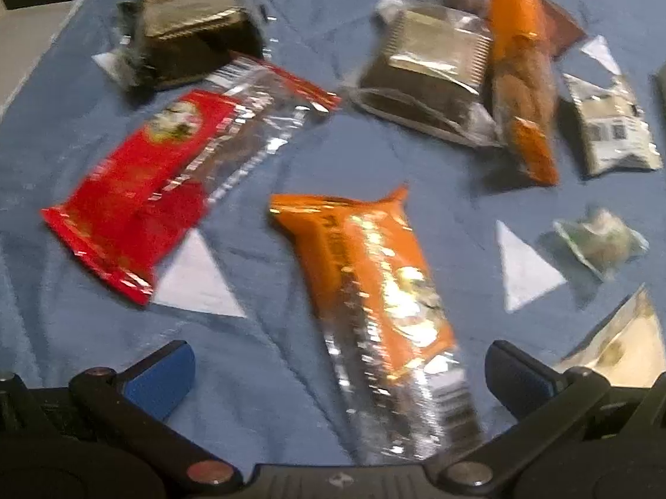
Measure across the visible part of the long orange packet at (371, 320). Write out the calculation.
Actual size ≈ 4.6 cm
Edge pixels: (323, 337), (440, 298)
Apparent size = √((440 - 323)² + (337 - 298)²) = 123 px
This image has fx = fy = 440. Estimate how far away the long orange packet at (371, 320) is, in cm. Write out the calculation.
Depth = focal length × actual size / apparent size = 440 × 4.6 / 123 = 16.5 cm
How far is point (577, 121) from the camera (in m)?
0.233
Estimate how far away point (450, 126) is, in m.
0.208
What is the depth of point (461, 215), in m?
0.201
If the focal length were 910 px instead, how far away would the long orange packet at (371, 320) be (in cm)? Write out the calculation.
Depth = focal length × actual size / apparent size = 910 × 4.6 / 123 = 34.0 cm
